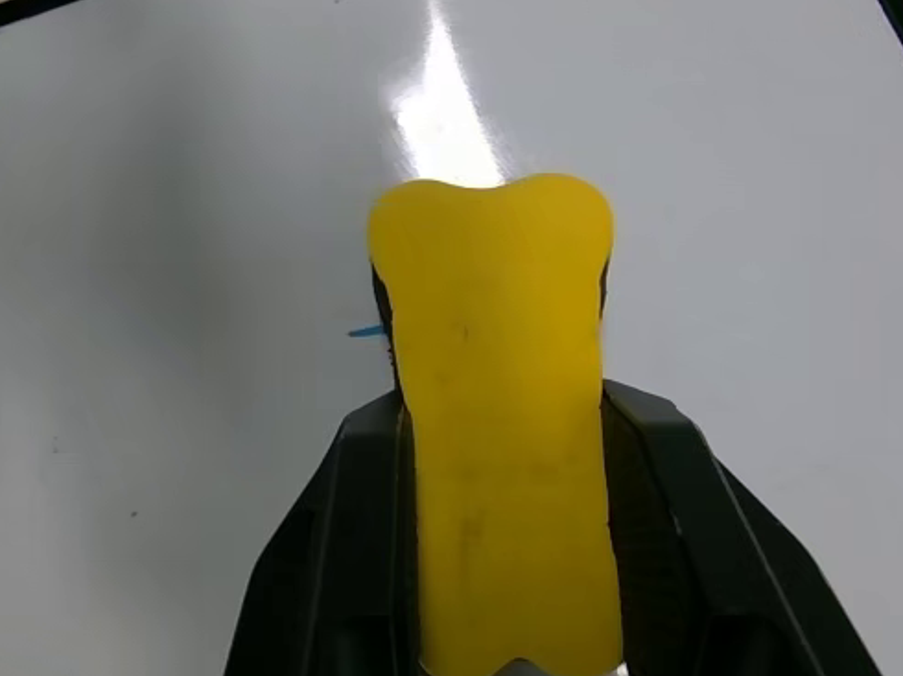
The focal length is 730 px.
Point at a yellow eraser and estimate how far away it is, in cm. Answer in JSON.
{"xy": [496, 330], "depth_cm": 9.4}
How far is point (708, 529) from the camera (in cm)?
6.8
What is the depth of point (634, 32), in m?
0.135
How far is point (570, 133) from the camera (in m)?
0.131
